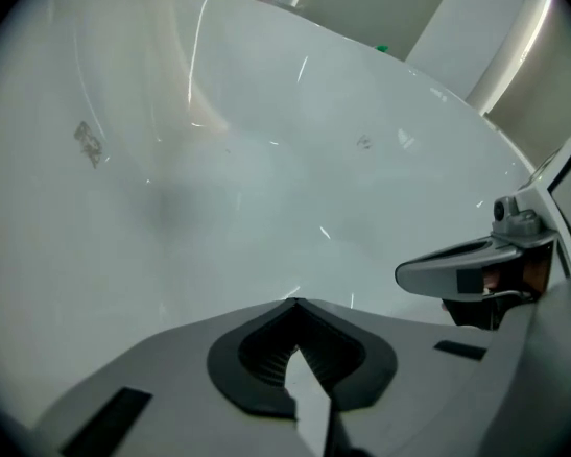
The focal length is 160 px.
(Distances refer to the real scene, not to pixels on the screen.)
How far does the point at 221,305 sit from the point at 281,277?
5.05 inches

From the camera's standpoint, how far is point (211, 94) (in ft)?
1.39

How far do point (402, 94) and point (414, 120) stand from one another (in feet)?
0.24

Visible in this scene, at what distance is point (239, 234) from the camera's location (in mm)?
332

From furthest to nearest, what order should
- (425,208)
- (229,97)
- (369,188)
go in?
1. (229,97)
2. (369,188)
3. (425,208)

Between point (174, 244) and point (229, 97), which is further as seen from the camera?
point (229, 97)

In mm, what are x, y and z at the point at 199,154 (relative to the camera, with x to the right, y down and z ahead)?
(-249, -210, 400)

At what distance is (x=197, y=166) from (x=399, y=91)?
1.714 feet

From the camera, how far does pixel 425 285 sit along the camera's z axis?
0.11 meters

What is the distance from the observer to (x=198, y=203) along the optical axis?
32.7 centimetres

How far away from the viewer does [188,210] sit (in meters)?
0.31

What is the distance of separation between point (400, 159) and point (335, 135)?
198 mm

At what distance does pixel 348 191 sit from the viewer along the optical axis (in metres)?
0.37

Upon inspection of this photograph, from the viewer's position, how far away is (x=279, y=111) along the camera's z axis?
467 millimetres

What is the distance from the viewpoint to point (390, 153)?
276mm

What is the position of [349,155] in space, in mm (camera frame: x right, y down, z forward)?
(163, -187, 365)

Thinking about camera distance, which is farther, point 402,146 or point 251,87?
point 251,87

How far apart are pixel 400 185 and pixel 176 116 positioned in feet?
2.09

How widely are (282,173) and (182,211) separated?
0.29 m

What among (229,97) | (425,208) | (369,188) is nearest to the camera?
(425,208)

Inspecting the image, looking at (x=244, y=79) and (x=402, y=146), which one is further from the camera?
(x=244, y=79)

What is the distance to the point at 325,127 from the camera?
0.41 m

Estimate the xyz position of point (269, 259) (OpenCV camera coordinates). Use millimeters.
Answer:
(-33, 66, 331)
